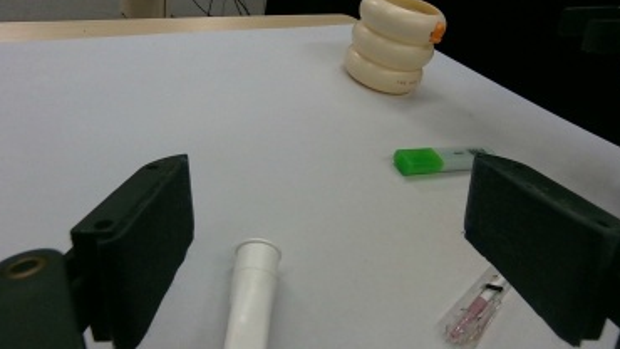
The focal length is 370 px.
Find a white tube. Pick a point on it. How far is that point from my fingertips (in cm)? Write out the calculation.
Where the fingertips would meet: at (332, 172), depth ≈ 11.4 cm
White tube: at (258, 252), depth ≈ 19.6 cm
Ahead = object depth - fingertip depth = 19.6 - 11.4 = 8.2 cm
Right of the fingertips ≈ -3.3 cm
Down from the fingertips ≈ 4.9 cm
Distance = sqrt(ahead^2 + right^2 + down^2) = sqrt(8.2^2 + (-3.3)^2 + 4.9^2) = 10.1 cm
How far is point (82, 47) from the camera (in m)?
0.369
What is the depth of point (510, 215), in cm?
8.2
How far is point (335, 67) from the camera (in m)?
0.477
